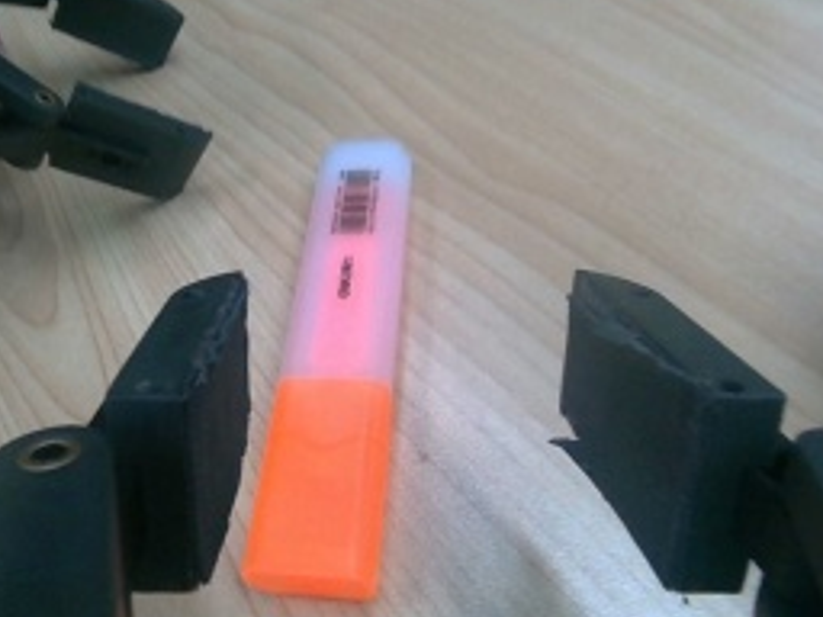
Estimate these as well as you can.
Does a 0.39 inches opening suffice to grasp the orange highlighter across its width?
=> Nope.
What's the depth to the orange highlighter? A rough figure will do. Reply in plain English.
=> 5 inches.
